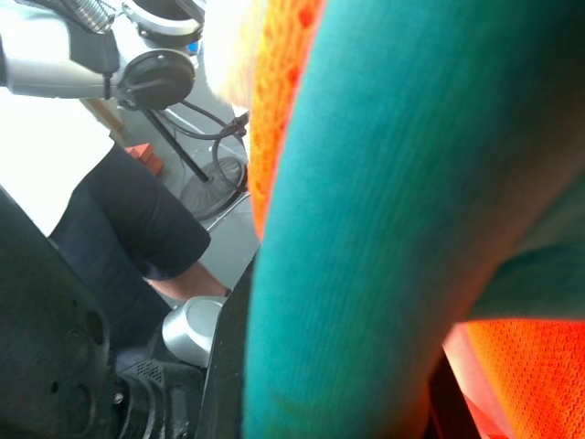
camera to the spot at pixel (414, 313) distance pls
Give it in centimeters. Digits only. Answer: 5.9
How far from the camera would you say the spot at pixel (381, 386) is (centimeters)? Digits only. Answer: 6.0
Tell me the distance from the camera to the spot at pixel (177, 85). Give it in centimeters. Digits only. Answer: 30.8
Pick the nearer of the spot at pixel (307, 262) and the spot at pixel (175, 351). Answer: spot at pixel (307, 262)
Which one's nearer, the spot at pixel (178, 30) or the spot at pixel (363, 367)? Answer: spot at pixel (363, 367)
